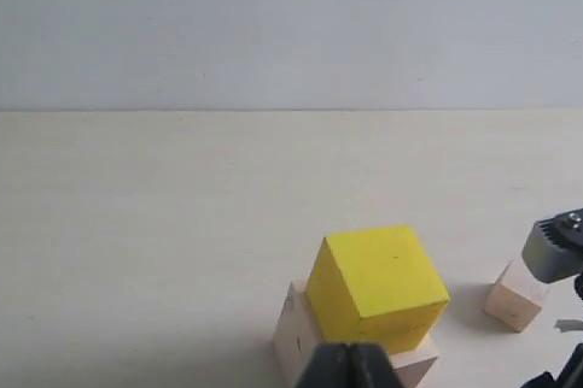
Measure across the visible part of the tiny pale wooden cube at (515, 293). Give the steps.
Actual size ≈ 4.3 cm
Edges: (496, 281), (539, 310)
Size in the image = √((539 − 496)² + (310 − 281)²) = 52 px
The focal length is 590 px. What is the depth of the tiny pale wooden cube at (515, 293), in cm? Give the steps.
Depth = focal length × actual size / size in the image = 590 × 4.3 / 52 = 48.8 cm
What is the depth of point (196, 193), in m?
0.540
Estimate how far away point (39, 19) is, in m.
0.494
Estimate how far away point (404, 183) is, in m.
0.625
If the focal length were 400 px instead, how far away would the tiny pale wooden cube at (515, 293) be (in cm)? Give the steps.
Depth = focal length × actual size / size in the image = 400 × 4.3 / 52 = 33.1 cm
